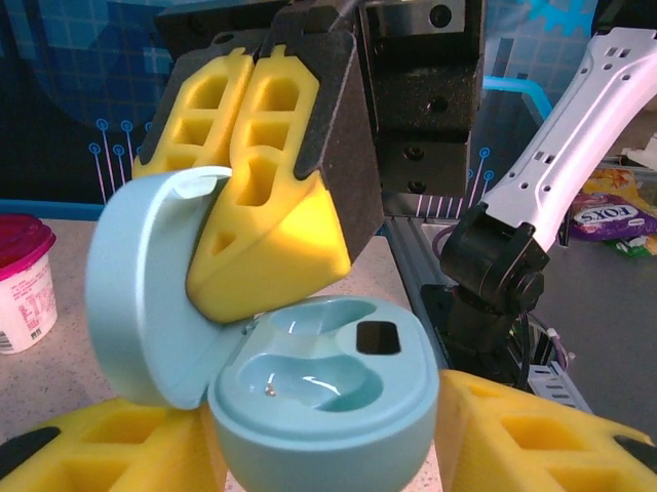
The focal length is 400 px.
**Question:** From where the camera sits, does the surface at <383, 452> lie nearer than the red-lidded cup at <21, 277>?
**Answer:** Yep

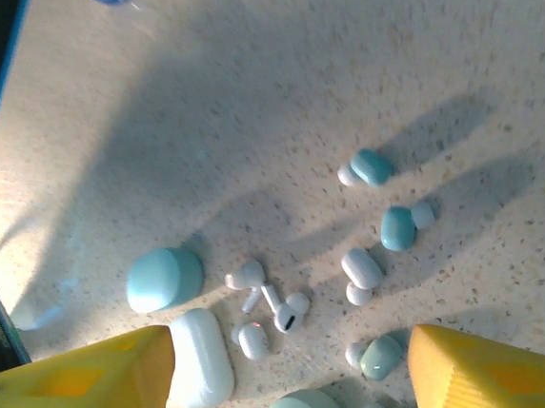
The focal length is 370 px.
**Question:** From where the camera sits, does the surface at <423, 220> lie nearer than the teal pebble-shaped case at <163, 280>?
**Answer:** Yep

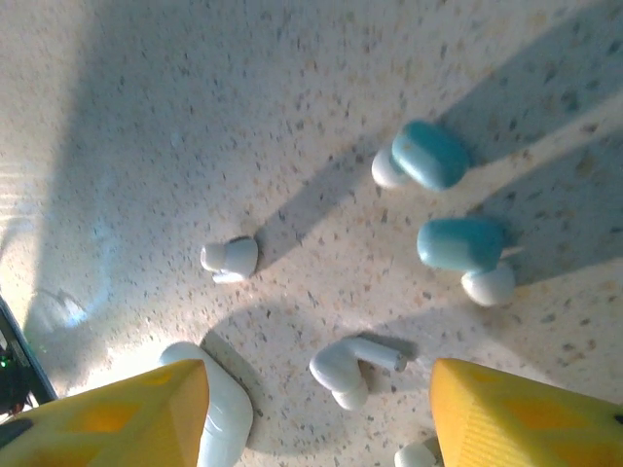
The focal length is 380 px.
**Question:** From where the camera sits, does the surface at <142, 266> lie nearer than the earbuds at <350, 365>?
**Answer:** Nope

